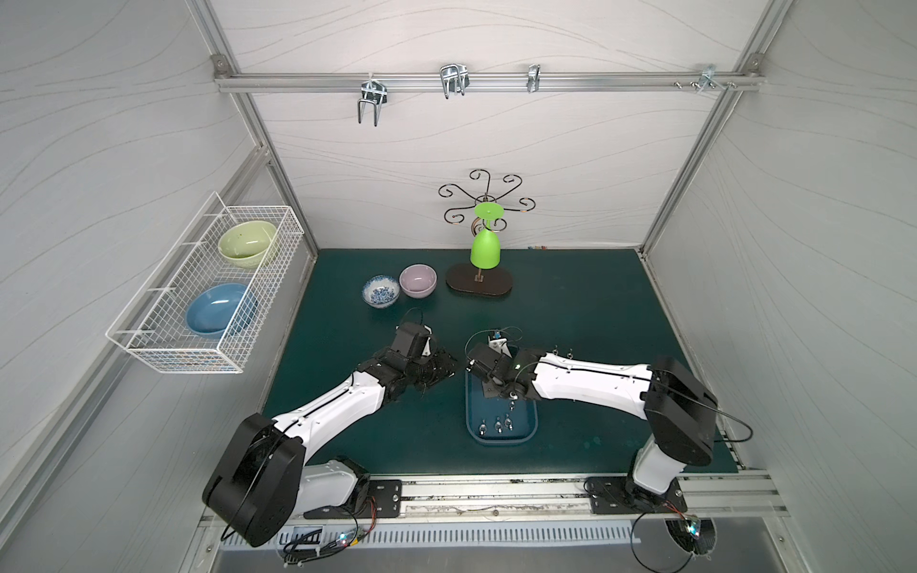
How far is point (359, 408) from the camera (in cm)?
55.8
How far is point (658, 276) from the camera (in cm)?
122.8
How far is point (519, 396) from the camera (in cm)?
60.4
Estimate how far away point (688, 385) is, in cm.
48.1
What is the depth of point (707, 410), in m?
0.480
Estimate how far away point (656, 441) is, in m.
0.478
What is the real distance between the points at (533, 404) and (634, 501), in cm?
26.2
